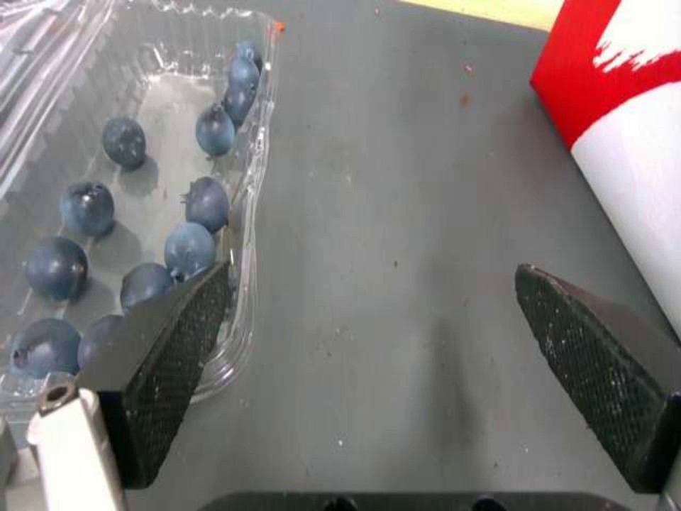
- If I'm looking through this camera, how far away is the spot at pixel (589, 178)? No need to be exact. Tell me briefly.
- Maybe 0.22 m.
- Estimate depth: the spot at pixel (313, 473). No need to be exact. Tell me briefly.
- Depth: 0.12 m.
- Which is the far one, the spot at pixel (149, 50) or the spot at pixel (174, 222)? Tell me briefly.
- The spot at pixel (149, 50) lies farther out.
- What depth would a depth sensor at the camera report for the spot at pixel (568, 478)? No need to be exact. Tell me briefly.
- The camera is 0.13 m from the spot at pixel (568, 478).
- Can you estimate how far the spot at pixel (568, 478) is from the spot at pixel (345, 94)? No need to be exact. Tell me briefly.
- Around 0.21 m, point to point.
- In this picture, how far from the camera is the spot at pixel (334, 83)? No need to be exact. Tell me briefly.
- Close to 0.25 m.
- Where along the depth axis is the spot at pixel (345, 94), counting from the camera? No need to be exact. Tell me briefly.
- The depth is 0.25 m.
